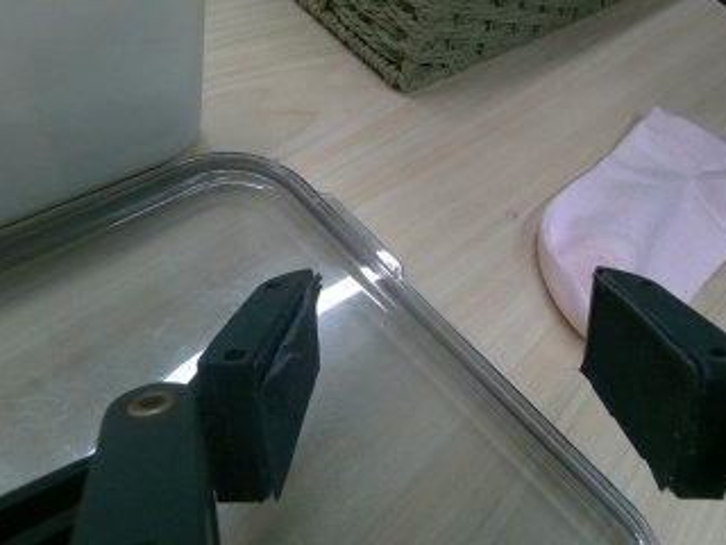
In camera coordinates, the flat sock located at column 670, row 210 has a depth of 23 centimeters.
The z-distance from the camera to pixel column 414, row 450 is 14 centimeters.
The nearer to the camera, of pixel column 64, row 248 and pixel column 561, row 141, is pixel column 64, row 248.
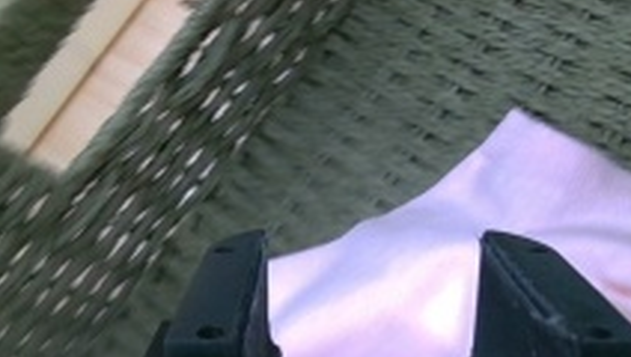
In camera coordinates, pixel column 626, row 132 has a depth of 21 centimeters.
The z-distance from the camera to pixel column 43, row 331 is 20 centimeters.
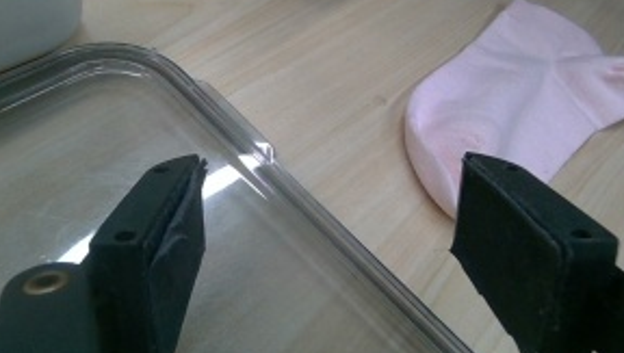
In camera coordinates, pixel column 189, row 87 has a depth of 17 centimeters.
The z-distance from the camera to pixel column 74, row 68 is 16 centimeters.
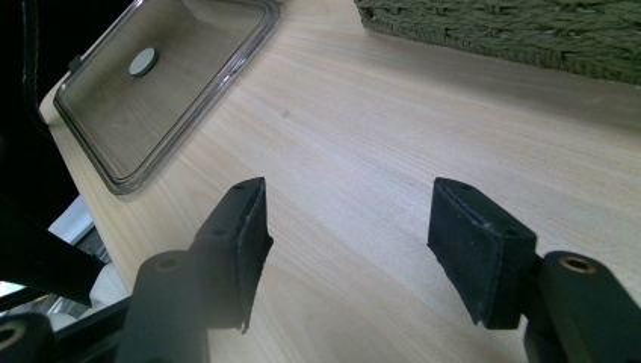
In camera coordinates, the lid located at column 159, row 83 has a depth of 31 centimeters.
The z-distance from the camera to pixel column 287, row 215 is 18 centimeters.
